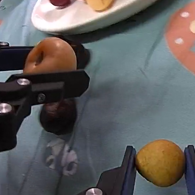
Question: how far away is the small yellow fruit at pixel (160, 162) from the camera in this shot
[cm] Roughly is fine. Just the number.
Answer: 10

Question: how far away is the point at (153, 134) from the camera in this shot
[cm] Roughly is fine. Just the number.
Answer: 17

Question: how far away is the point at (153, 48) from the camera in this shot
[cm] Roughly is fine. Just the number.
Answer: 20

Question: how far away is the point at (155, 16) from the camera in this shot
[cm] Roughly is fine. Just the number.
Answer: 23

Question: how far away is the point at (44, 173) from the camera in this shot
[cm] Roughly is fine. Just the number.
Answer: 20

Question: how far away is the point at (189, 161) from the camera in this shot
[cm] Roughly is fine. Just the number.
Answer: 10

